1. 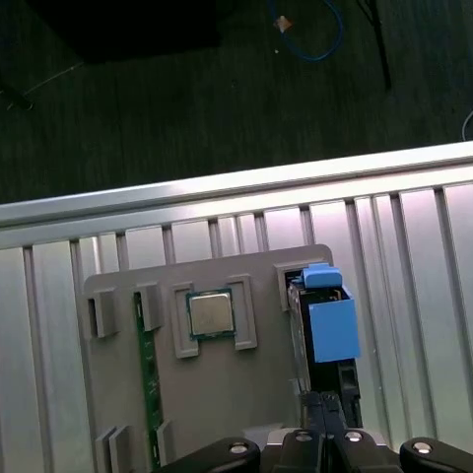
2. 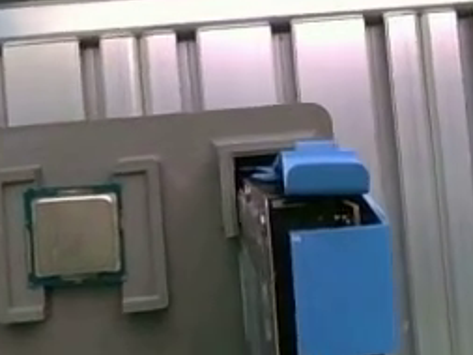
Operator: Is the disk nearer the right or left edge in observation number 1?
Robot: Right
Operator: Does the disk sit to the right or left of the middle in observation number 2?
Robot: Right
